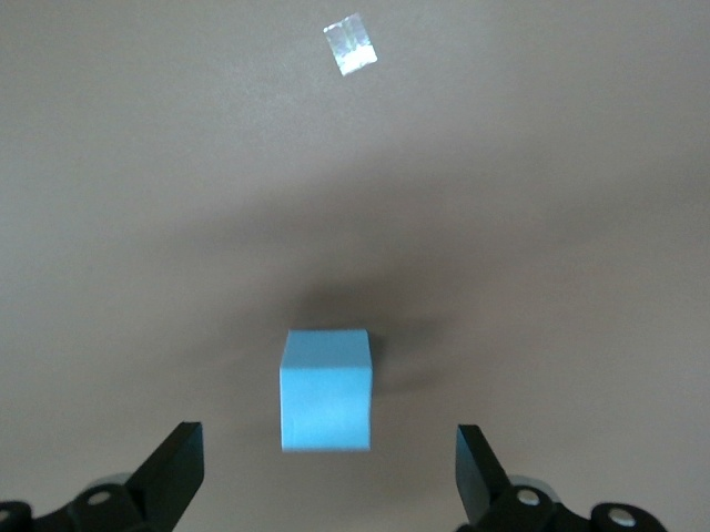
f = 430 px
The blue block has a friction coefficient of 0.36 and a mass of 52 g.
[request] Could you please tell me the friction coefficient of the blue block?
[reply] The blue block has a friction coefficient of 0.36.
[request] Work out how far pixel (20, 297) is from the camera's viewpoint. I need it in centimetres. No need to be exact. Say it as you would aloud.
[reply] Thirty-one centimetres
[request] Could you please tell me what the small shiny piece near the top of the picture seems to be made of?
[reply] Shiny foil or reflective tape
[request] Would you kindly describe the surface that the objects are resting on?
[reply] A plain, smooth greyish-beige surface
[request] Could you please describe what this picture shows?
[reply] A light blue block sits on a plain greyish surface between two black gripper fingers, with a small shiny silvery patch further away.
